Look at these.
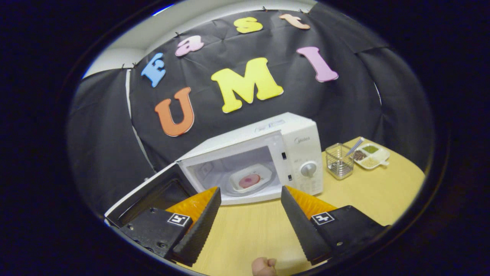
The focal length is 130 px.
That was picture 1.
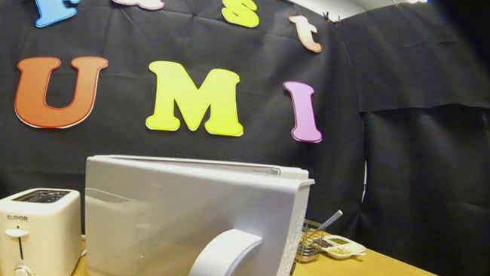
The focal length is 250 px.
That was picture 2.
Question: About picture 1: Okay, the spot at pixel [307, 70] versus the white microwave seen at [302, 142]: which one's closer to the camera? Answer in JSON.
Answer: {"result": "white microwave seen at [302, 142]"}

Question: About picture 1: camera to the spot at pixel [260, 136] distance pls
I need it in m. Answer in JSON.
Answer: {"result_m": 0.273}

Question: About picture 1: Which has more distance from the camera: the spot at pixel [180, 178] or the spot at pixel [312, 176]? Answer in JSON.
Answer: {"result": "spot at pixel [180, 178]"}

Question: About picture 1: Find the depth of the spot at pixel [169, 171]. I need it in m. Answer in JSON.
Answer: {"result_m": 0.270}

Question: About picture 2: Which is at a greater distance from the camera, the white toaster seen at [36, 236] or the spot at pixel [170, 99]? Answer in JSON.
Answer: {"result": "spot at pixel [170, 99]"}

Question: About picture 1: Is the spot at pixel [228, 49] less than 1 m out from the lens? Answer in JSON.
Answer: {"result": true}

